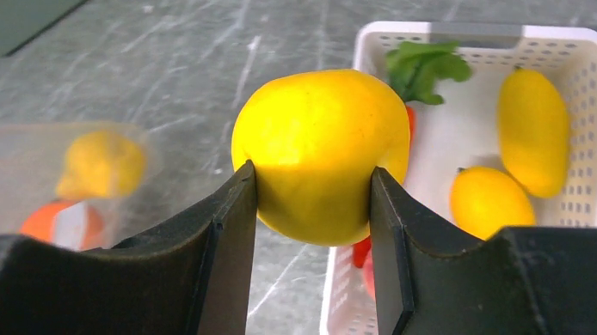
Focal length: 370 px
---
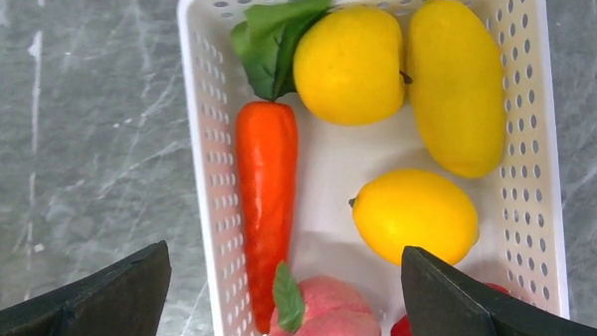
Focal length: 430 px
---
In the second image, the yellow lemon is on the right.
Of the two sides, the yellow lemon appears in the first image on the right.
